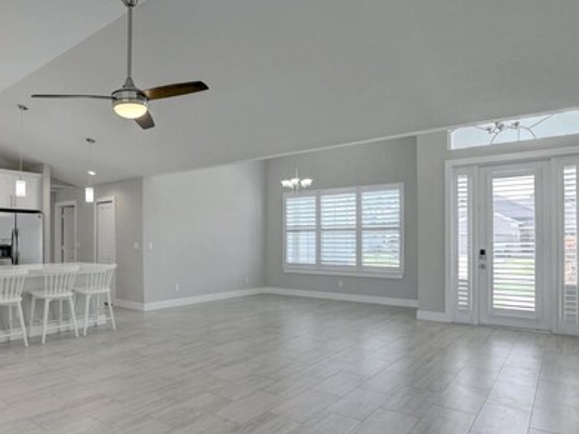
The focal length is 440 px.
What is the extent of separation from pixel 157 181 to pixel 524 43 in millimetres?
6204

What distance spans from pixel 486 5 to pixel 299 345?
3.80 metres

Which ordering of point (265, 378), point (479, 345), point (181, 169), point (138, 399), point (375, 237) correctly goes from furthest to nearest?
point (375, 237) → point (181, 169) → point (479, 345) → point (265, 378) → point (138, 399)

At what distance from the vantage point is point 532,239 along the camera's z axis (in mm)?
6365

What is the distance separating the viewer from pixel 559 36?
343 cm

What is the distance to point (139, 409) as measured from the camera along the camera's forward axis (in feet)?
10.3

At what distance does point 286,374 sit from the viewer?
13.6ft

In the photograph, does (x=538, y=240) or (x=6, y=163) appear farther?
(x=6, y=163)

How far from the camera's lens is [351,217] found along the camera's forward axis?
30.7 feet

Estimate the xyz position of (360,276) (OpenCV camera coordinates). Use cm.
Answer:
(139, 122, 913)

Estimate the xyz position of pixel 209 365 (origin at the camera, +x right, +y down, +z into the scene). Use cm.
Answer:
(-83, 153, 436)

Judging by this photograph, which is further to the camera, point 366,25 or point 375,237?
point 375,237

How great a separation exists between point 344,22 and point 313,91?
1.04 metres

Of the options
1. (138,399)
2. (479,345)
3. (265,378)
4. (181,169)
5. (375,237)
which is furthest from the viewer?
(375,237)

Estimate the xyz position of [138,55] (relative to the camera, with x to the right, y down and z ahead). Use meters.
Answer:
(-1.46, -1.55, 4.11)

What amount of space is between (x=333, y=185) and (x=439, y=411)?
258 inches

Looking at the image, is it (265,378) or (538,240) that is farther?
(538,240)

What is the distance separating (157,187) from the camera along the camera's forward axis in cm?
807

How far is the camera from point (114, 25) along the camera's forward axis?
370 centimetres

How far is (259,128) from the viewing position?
5426 millimetres

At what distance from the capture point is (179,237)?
334 inches

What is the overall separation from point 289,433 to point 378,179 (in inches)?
268

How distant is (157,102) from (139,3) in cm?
201
